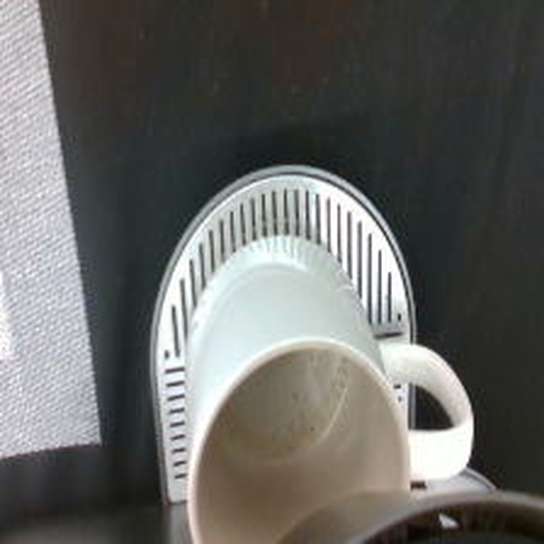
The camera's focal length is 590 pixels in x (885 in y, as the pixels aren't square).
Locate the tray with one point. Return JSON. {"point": [285, 231]}
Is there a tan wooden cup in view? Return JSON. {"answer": false}
